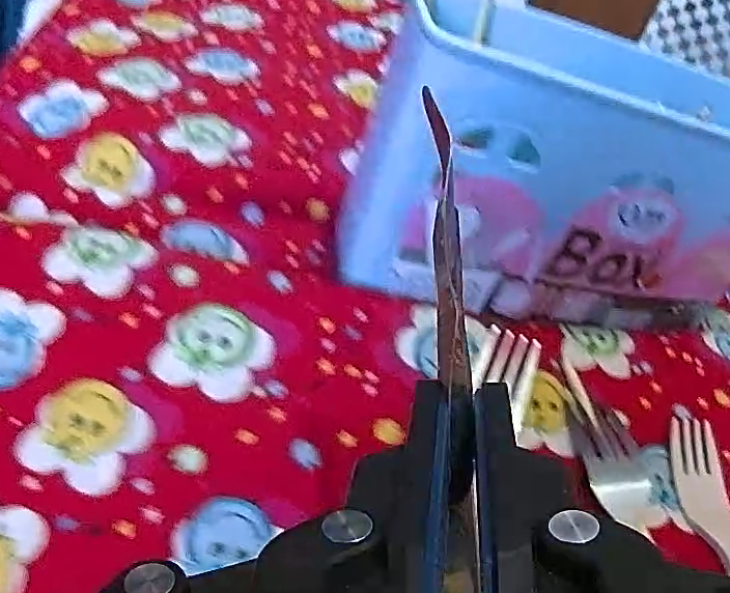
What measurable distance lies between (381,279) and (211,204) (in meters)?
0.086

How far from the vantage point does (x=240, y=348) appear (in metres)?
0.215

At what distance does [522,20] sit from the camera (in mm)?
231

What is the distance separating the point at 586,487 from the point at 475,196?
11.0cm

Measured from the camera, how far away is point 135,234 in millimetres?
254

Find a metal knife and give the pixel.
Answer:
(446, 230)

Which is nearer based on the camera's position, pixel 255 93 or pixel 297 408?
pixel 297 408

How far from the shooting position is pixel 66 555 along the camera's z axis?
0.151 metres

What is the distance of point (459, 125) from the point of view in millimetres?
203

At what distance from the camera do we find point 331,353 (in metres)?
0.225

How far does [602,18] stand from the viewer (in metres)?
1.401

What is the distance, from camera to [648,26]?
136.0 cm

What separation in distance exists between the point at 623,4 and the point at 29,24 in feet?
4.556

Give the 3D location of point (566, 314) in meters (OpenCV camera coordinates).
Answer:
(0.086, 0.009, 0.266)

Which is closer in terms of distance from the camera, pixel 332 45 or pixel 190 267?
pixel 190 267

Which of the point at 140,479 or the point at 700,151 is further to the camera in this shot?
the point at 700,151

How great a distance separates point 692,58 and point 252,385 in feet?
5.052

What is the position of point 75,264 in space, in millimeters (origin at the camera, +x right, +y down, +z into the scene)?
(-106, -9, 217)
